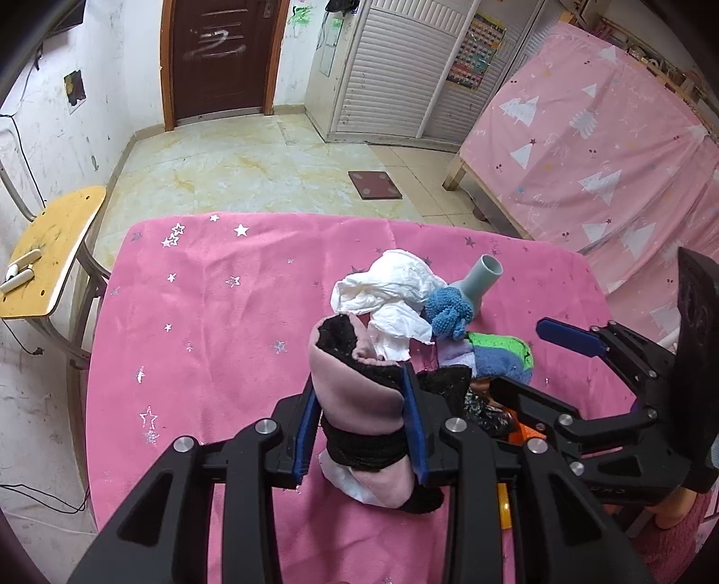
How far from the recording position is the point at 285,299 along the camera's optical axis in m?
0.170

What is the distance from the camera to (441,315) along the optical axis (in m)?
0.164

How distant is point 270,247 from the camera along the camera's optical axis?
7.36 inches

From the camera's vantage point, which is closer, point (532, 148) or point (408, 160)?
point (532, 148)

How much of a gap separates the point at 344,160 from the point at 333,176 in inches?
8.33

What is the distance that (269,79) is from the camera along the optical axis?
1.472 m

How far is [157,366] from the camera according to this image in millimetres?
128

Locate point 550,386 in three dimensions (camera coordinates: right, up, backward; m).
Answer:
(0.165, -0.071, -0.192)

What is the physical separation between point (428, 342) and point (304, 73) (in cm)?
231.8

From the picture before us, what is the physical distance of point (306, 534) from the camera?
10.5 cm

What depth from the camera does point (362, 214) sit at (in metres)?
1.340

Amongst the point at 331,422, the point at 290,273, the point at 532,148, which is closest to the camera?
the point at 331,422

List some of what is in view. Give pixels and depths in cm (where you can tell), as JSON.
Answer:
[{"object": "yellow chair", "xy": [49, 251]}, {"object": "pink-covered bed", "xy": [606, 148]}, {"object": "floor scale", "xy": [375, 184], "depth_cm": 150.3}]

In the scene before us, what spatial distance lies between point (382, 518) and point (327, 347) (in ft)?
0.345

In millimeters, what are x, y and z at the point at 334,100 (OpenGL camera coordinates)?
(-167, 1279, -1377)

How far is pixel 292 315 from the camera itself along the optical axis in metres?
0.167

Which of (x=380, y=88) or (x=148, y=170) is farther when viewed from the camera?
(x=380, y=88)

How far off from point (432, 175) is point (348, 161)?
60.7 cm
